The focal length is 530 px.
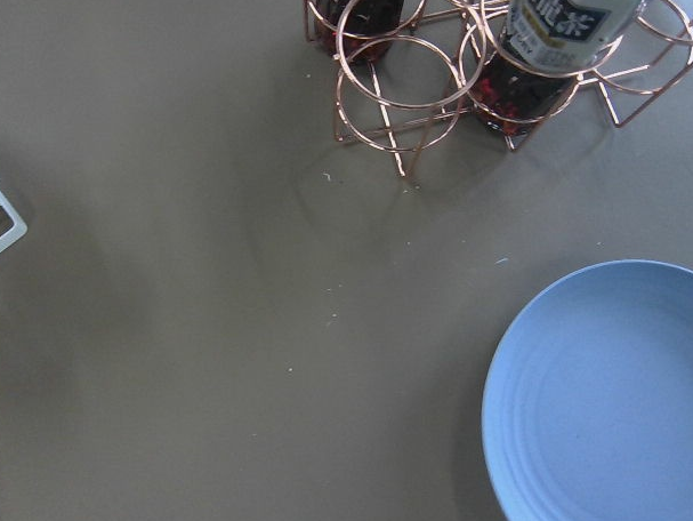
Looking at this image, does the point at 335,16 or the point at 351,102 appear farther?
the point at 351,102

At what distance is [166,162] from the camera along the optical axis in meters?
0.409

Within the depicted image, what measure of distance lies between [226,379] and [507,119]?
272 millimetres

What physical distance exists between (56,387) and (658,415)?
0.428m

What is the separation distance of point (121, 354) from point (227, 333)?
76 mm

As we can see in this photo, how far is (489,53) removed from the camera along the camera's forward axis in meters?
0.375

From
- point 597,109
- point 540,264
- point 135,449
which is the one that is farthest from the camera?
point 597,109

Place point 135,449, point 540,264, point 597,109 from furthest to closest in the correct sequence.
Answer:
1. point 597,109
2. point 540,264
3. point 135,449

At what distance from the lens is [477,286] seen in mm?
397

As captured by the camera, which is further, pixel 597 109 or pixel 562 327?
pixel 597 109

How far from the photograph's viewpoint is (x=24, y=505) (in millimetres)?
354

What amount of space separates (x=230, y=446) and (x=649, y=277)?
0.320m

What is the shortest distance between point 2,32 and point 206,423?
35.3 cm

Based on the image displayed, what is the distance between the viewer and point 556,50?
304 millimetres

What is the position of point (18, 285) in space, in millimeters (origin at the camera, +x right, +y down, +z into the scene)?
(-238, 18, 386)

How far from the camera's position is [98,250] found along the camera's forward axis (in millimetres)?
393

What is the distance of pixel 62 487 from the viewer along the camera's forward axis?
357 mm

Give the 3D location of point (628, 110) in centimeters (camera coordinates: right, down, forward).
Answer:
(23.0, -12.3, 43.2)

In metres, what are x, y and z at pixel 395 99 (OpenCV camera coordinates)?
(0.039, -0.128, 0.426)

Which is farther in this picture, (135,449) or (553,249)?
(553,249)

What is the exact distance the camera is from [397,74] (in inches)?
16.96

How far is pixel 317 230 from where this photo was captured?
40.2cm

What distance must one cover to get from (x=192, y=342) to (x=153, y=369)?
0.032m
